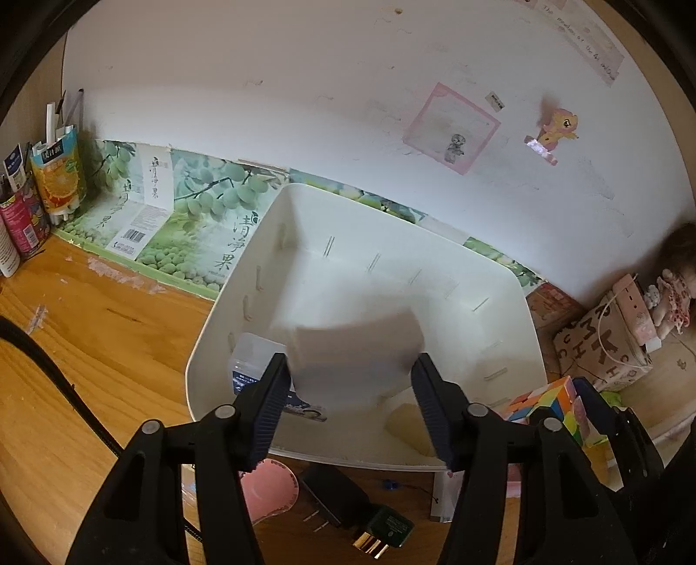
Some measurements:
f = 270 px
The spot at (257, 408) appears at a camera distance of 7.6 centimeters.
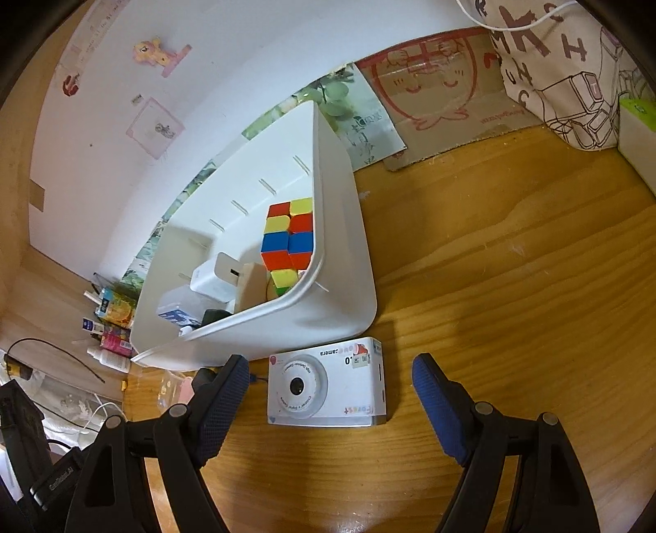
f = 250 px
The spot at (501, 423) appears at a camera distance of 6.0 centimeters.
